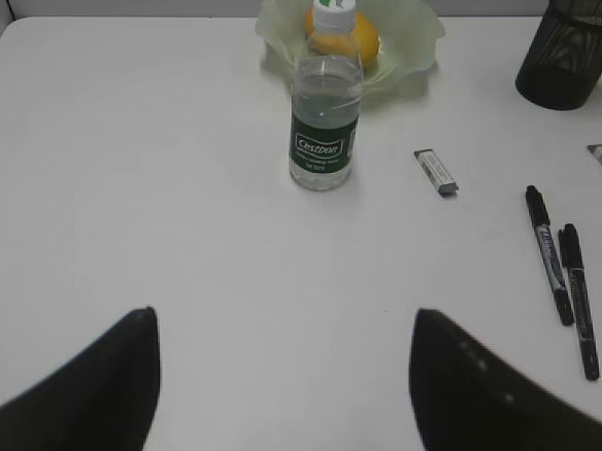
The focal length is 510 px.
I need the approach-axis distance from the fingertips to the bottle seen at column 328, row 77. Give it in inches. 12.1 in or so.
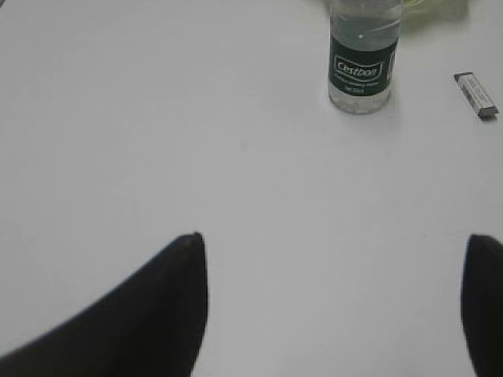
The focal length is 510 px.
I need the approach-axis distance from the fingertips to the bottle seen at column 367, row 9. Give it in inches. 12.2 in or so.
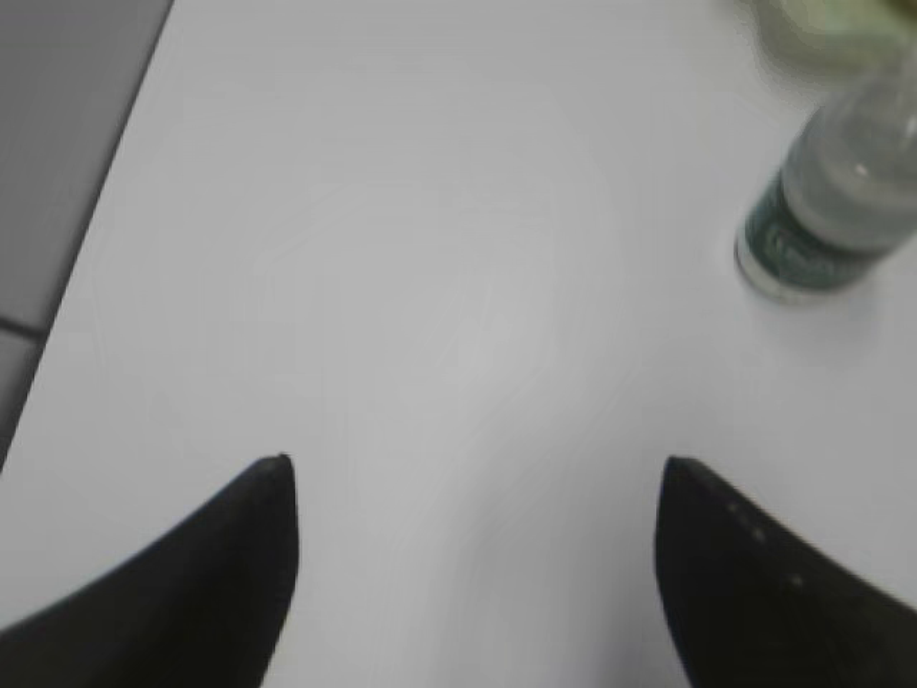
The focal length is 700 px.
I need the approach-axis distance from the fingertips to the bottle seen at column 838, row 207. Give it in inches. 6.2 in or so.
